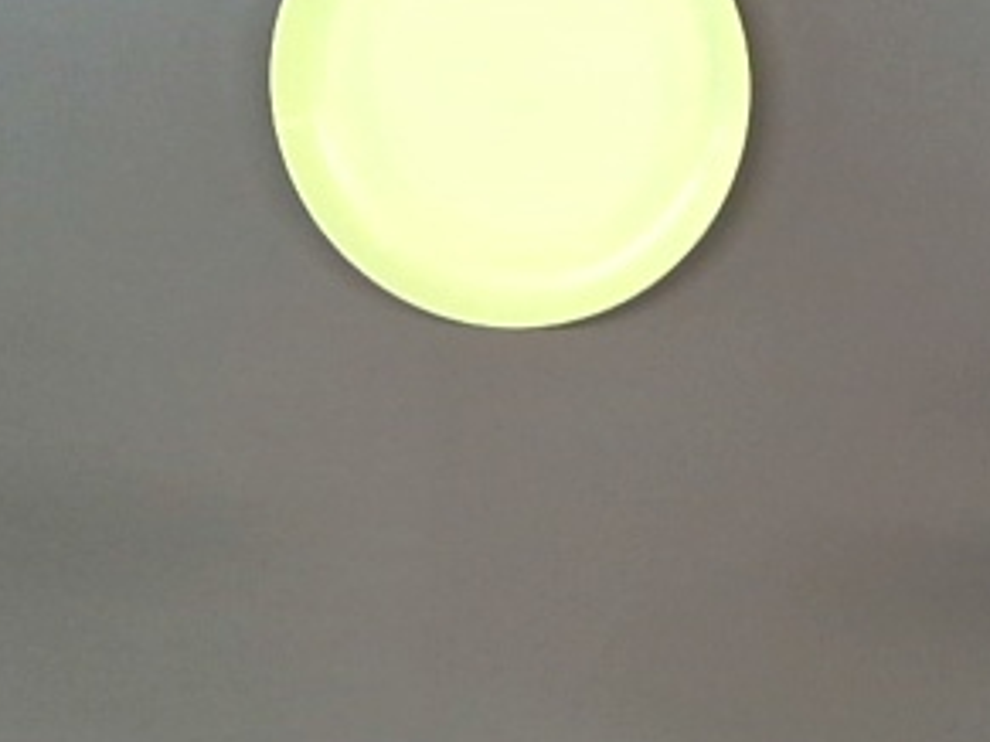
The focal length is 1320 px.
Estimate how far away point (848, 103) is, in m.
0.52
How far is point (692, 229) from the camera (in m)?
0.52
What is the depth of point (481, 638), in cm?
57.4
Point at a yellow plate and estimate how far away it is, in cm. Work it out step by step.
Location: (512, 83)
Endpoints: (270, 85), (750, 85)
Size in pixels = 750 − 270 = 480 px
True size ≈ 18.4 cm
Depth = focal length × true size / size in pixels = 1320 × 18.4 / 480 = 50.6 cm
